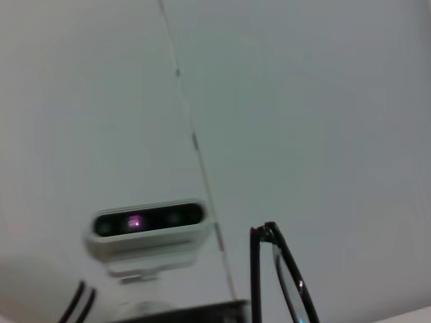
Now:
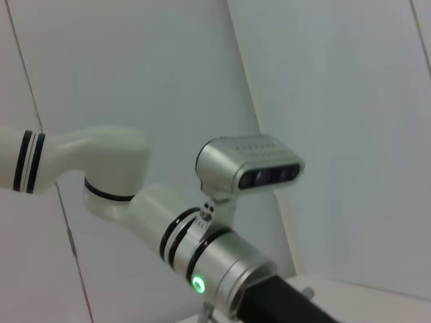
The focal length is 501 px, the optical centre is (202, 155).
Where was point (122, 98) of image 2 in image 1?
[282, 73]
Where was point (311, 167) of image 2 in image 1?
out of view
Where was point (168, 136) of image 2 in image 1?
[335, 116]
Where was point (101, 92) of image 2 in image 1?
[258, 68]
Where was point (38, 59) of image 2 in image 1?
[190, 34]
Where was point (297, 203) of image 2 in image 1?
out of view
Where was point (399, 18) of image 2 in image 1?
out of view
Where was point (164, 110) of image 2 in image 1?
[332, 86]
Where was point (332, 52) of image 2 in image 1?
out of view
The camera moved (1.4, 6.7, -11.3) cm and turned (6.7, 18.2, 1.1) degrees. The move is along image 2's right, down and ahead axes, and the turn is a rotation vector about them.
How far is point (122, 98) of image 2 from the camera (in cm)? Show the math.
In image 1: (282, 73)
Lens distortion: small
Corrected for the turn = (282, 73) rotated by (-6.7, -18.2, -1.1) degrees = (120, 133)
Disparity in y = 133 - 98 = 35 px
Pixels from centre = 133 - 155 = -22 px
Depth = (focal length * move down - pixels from centre * move ahead) / disparity = (501 * 6.7 - (-22) * (-11.3)) / 35 = (3356.7 - 248.6) / 35 = 3108.1 / 35 = 88.8 cm
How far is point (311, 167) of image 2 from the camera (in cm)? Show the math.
In image 1: out of view, so can't triangulate
Depth by eye: about 88.3 cm
